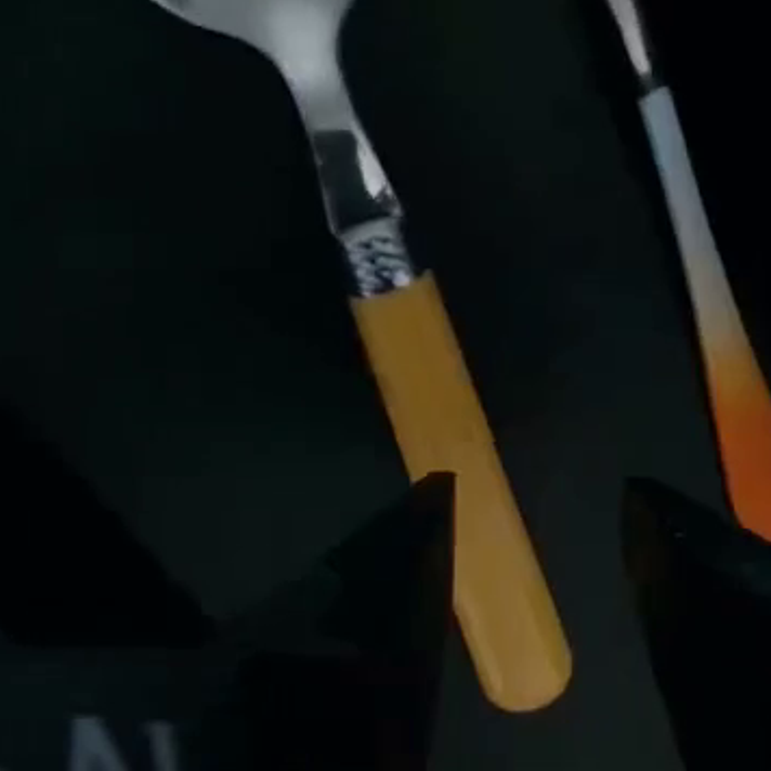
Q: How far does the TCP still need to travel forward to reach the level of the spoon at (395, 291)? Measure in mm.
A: 14
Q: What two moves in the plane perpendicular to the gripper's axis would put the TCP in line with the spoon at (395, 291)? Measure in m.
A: left: 0.024; up: 0.031
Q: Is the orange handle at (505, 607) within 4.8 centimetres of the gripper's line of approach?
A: Yep.
